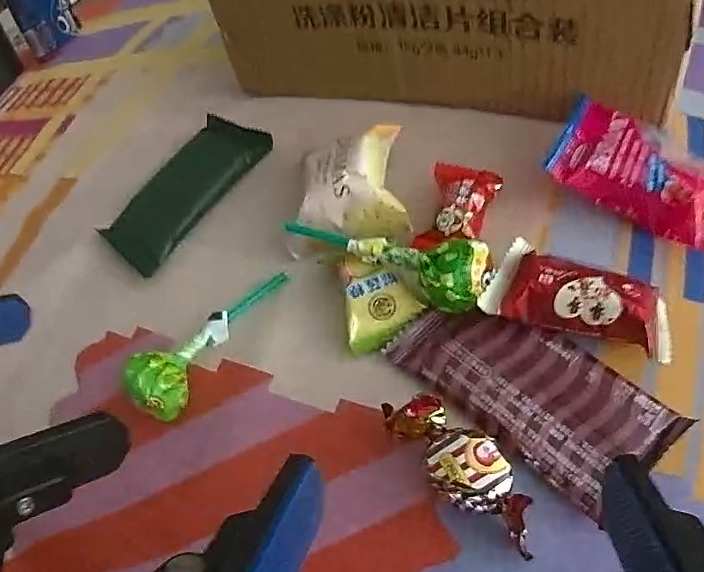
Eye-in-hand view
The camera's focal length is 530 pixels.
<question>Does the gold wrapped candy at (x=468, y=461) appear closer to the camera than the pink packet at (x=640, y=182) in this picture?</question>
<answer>yes</answer>
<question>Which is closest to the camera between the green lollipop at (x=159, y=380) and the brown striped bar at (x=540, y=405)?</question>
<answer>the brown striped bar</answer>
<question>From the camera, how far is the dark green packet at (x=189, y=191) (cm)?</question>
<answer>about 24.5 centimetres</answer>
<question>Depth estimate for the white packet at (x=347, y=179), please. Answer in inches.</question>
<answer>about 7.7 inches</answer>
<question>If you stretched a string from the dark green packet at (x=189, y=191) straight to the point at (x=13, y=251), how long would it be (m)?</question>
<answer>about 0.142 metres</answer>
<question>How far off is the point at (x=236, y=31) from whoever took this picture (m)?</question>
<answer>about 0.252 metres</answer>
